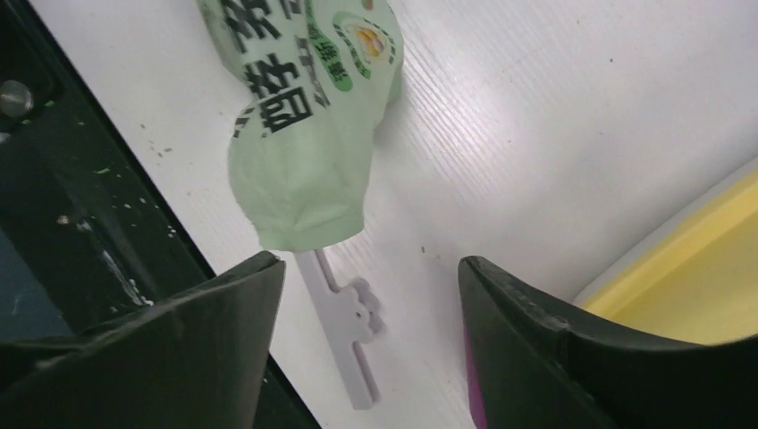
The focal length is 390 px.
Question: Describe the white clip's position with the gripper's fingertips as the reference point: three values x, y, z in centimeters, camera axes x right, y down, z forward.
Answer: (-2.1, 5.4, 15.3)

